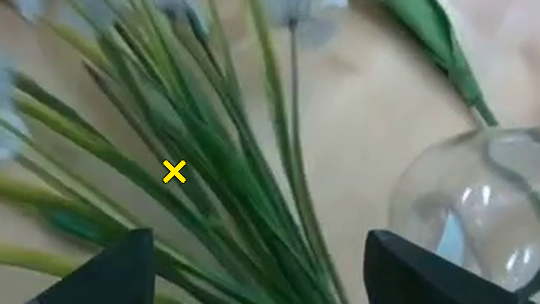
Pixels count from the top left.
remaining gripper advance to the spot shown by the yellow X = 0.070 m
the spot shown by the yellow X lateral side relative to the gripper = left
